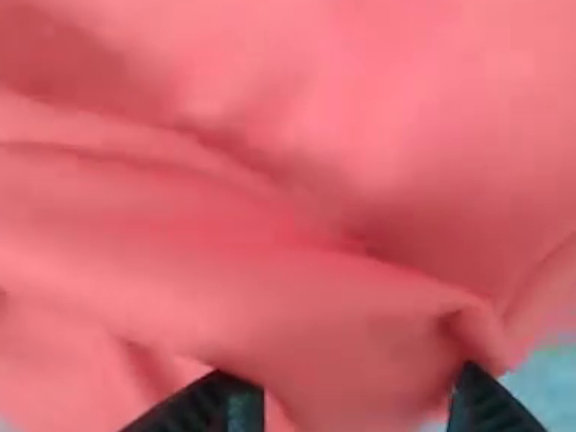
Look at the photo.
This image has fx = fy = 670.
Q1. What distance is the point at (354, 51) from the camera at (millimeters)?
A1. 140 mm

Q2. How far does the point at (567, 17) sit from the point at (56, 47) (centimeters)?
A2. 10.2 cm

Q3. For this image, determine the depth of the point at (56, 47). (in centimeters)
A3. 14.4 cm

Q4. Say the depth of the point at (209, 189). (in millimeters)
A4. 137 mm

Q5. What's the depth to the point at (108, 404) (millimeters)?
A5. 165 mm

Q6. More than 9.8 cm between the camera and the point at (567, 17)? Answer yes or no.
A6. yes

